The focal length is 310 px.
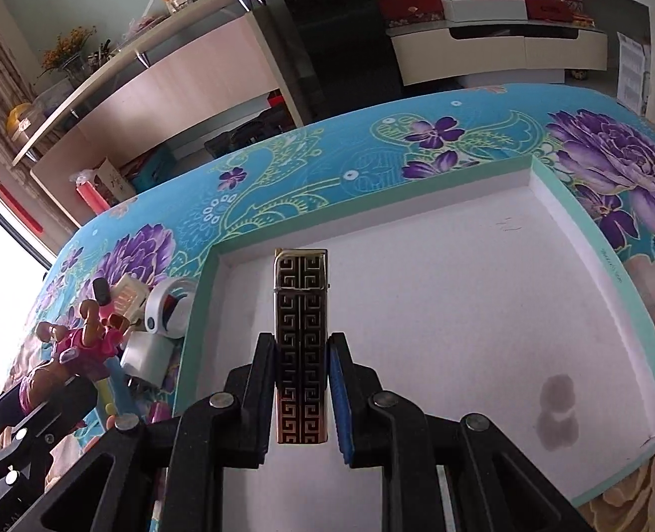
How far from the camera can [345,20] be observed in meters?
0.88

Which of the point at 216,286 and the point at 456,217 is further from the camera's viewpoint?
the point at 216,286

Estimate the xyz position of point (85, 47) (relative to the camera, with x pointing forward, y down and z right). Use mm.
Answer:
(950, -1215, -1280)

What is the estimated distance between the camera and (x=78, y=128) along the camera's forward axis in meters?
1.18

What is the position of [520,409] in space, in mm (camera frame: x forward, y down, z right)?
(132, 78, 109)

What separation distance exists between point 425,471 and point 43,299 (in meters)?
0.62

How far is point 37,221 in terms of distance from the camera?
1.00 m

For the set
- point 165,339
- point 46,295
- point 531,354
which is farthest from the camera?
point 46,295

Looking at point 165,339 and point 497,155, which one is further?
point 497,155

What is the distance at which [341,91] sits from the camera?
1.12 meters

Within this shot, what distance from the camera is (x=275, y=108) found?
4.176 ft

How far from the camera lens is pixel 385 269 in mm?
220

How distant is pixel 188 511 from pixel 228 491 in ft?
0.49

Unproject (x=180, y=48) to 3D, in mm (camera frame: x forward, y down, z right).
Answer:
(1012, -993, -639)

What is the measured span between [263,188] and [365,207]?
14.4 cm

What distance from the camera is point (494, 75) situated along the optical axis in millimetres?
1087

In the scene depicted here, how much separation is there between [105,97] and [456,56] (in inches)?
73.82

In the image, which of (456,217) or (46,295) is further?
(46,295)

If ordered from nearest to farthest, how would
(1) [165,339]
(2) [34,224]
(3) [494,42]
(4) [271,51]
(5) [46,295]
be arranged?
(1) [165,339]
(5) [46,295]
(4) [271,51]
(3) [494,42]
(2) [34,224]

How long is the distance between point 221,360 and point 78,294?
1.026 ft

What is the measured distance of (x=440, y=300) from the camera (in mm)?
191

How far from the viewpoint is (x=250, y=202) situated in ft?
1.06

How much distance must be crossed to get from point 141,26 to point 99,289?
5.059 feet
